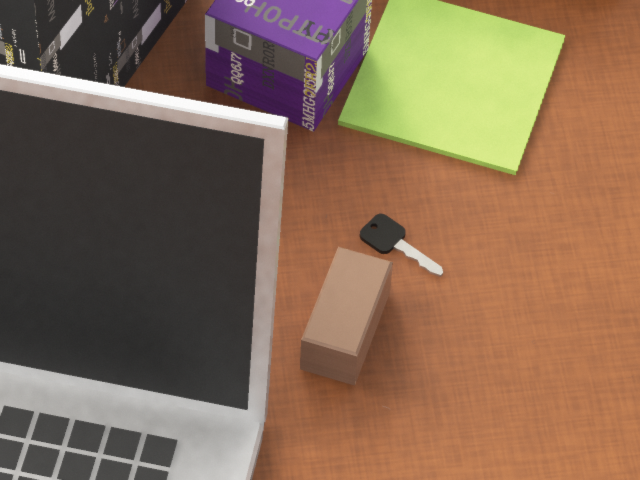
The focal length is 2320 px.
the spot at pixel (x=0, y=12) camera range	1.2 m
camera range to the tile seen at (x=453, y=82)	1.3 m
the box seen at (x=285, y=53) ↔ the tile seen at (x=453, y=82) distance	0.1 m
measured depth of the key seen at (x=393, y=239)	1.3 m
